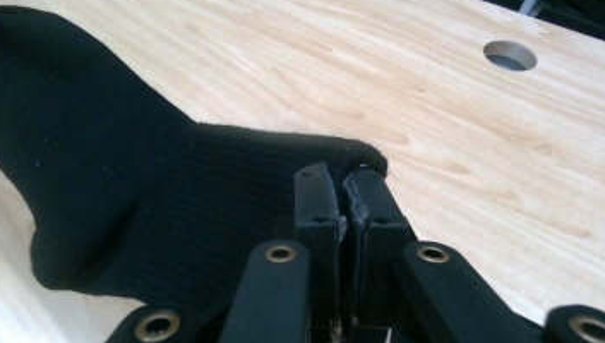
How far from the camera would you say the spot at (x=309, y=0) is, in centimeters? Looks like 42.1cm.
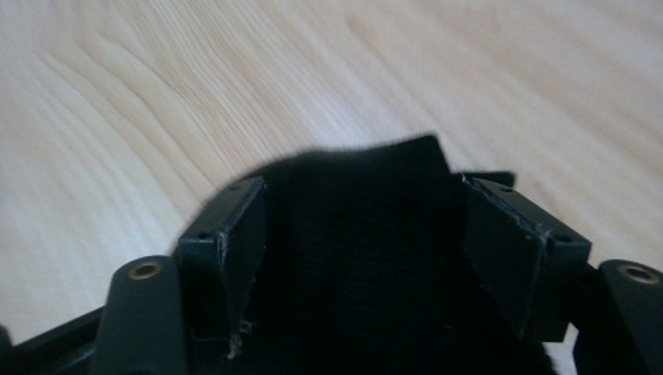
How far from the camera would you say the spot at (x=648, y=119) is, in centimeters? Looks like 14.2cm.
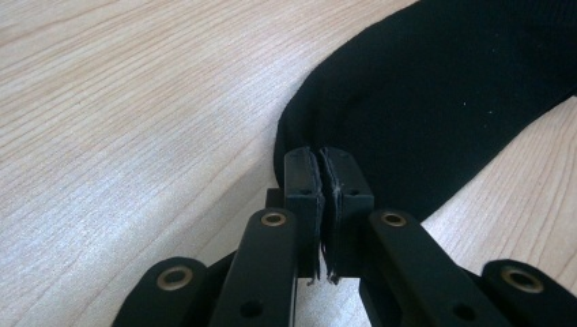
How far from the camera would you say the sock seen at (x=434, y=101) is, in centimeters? Looks like 13.9cm.
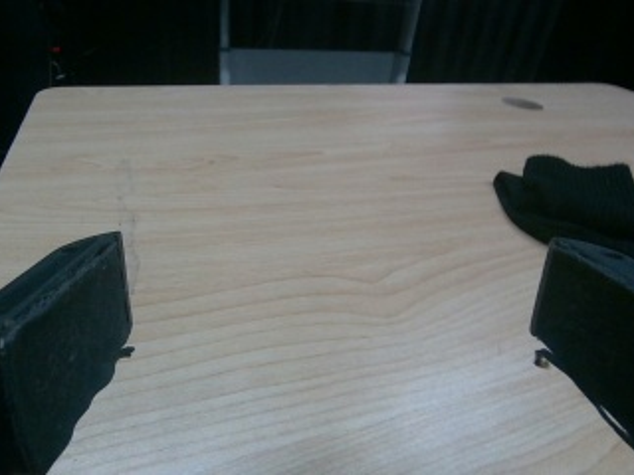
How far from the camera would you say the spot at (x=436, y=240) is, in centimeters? Looks like 26.7cm.
